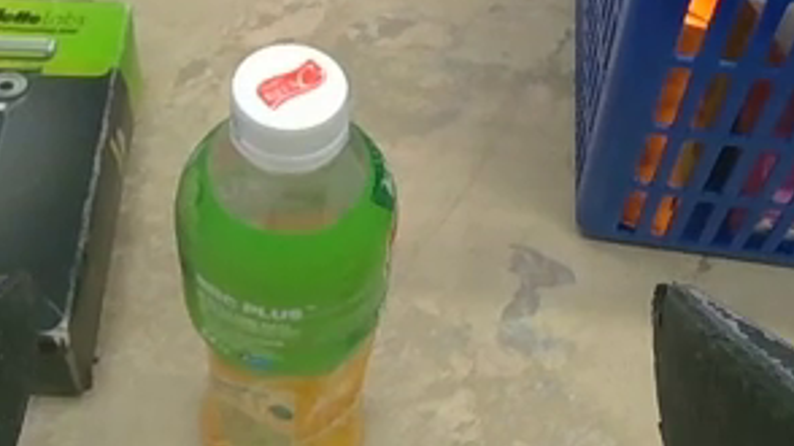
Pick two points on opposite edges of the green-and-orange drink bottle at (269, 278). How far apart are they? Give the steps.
Actual size ≈ 5.8 cm
Edges: (182, 278), (387, 278)
Size in pixels = 387 - 182 = 205 px
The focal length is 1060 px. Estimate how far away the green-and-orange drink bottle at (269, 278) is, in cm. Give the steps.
Depth = focal length · actual size / size in pixels = 1060 · 5.8 / 205 = 30.0 cm
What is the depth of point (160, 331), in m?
0.456
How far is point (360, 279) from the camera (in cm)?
29.5
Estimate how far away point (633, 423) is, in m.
0.450
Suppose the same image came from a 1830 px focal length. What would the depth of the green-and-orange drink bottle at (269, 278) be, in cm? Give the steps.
Depth = focal length · actual size / size in pixels = 1830 · 5.8 / 205 = 51.8 cm
